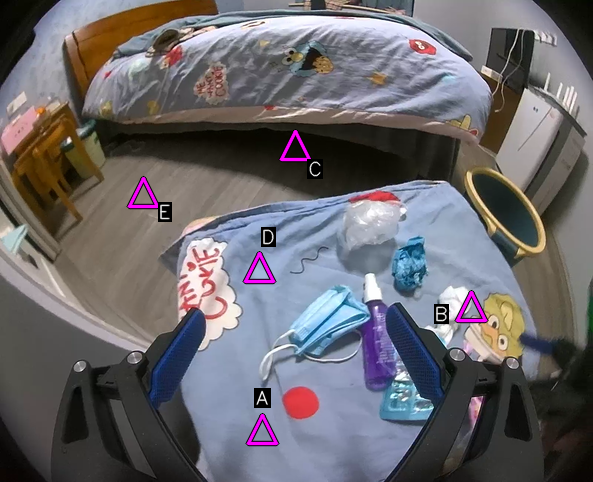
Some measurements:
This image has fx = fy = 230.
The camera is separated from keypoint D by 28.1 cm.
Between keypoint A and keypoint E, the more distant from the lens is keypoint E.
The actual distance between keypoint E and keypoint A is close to 89.3 cm.
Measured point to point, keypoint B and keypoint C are 81.3 cm apart.
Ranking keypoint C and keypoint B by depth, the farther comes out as keypoint C.
